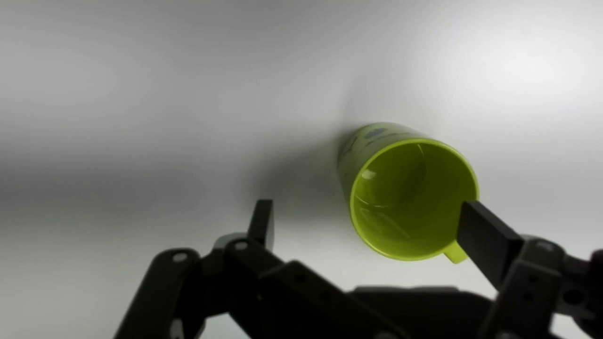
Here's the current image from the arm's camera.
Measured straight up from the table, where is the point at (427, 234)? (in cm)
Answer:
Approx. 7.0 cm
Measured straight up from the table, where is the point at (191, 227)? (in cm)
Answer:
Approx. 0.0 cm
